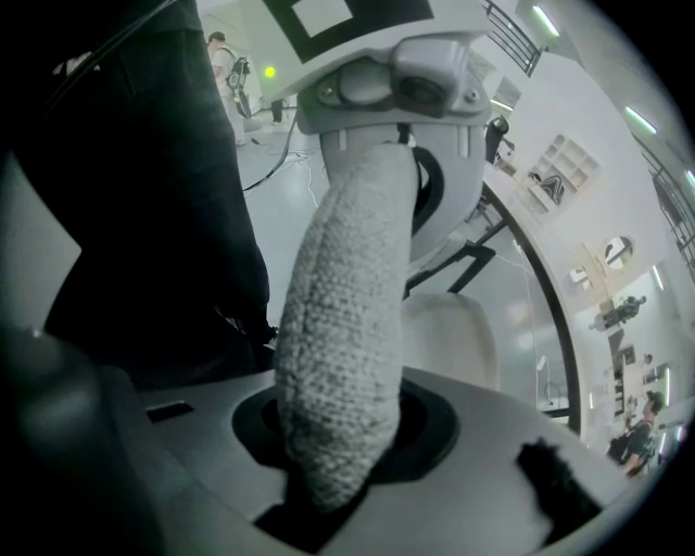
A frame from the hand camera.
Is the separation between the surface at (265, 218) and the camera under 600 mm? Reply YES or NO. NO.
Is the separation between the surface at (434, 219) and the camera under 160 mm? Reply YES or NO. YES.
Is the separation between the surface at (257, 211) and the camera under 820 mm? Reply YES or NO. NO.
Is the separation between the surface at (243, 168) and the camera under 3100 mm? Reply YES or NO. YES.
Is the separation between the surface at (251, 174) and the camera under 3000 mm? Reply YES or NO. YES.
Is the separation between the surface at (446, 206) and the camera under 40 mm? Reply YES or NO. NO.
